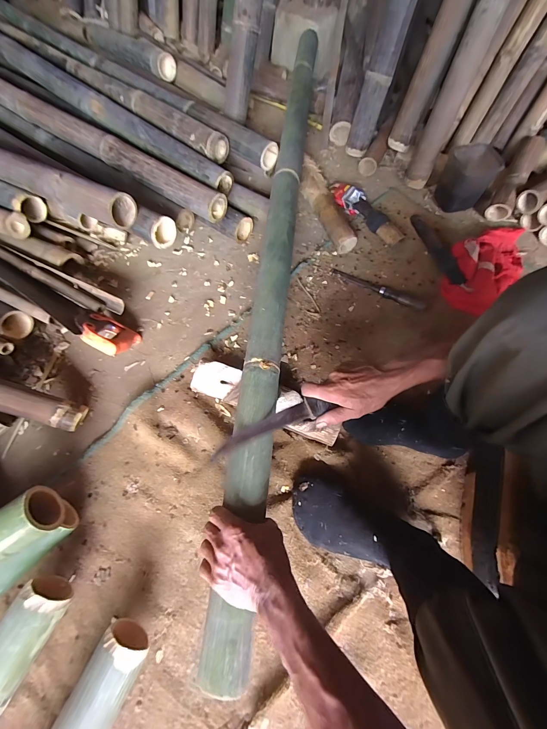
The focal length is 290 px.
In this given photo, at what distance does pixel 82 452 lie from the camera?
0.56m

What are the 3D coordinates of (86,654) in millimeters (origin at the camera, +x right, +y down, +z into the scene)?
(-282, 437, 438)

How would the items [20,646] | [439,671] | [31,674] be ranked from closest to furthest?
[439,671]
[20,646]
[31,674]

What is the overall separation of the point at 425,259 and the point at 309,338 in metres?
0.38

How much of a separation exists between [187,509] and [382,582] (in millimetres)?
348

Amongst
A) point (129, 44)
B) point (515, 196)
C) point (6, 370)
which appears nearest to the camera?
point (6, 370)

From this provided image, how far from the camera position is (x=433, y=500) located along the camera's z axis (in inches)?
20.77

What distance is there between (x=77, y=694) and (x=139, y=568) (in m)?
0.14

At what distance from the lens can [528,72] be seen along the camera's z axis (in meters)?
0.78

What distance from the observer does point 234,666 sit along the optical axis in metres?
0.36

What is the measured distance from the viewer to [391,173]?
2.924ft

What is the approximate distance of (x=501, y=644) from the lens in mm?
174

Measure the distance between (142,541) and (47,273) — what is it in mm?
588

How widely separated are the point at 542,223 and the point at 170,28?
155.5 cm

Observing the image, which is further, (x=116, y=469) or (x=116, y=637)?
(x=116, y=469)

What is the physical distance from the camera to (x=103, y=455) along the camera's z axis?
56.3cm

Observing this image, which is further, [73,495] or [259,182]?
[259,182]

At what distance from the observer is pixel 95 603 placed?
1.527 ft

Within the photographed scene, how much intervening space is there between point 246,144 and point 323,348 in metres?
0.56

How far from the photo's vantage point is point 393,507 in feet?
1.68

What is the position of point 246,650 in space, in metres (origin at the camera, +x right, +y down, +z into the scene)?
(-0.034, 0.363, 0.369)

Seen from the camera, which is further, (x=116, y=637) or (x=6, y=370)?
(x=6, y=370)

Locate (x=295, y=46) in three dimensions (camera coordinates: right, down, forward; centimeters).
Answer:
(8.0, -115.2, 105.3)
